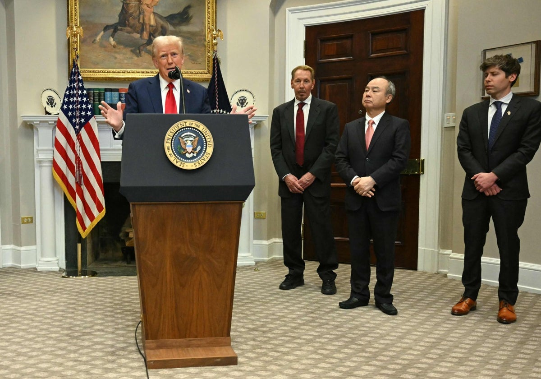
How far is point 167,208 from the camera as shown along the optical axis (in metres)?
2.53

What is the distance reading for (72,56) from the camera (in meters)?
5.40

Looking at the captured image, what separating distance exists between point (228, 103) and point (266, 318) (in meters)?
2.53

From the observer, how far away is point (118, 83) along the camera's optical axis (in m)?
5.57

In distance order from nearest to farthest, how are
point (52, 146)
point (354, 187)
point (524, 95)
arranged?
point (354, 187) < point (524, 95) < point (52, 146)

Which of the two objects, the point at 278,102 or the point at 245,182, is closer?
the point at 245,182

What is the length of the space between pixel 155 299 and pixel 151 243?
265mm

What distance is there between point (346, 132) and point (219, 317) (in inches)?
69.8

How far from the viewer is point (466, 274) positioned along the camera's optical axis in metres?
3.75

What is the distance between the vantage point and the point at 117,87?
18.2 feet

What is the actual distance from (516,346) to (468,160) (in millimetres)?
1204

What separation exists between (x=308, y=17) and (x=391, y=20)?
0.86m

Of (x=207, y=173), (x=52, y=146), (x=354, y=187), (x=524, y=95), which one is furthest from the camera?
(x=52, y=146)

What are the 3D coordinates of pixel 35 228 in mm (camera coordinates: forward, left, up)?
(5469, 2291, -376)

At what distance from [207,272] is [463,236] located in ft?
9.86

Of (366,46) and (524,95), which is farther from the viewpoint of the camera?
(366,46)

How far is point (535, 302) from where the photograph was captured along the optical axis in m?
4.04

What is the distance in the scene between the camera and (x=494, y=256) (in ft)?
15.2

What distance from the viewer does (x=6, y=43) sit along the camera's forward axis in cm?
544

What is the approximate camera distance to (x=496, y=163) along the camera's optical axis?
140 inches

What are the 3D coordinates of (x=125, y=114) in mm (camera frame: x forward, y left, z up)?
(3131, 813, 417)

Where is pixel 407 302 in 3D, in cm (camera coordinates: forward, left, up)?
(405, -99, -81)

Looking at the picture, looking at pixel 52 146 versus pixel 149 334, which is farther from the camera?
pixel 52 146
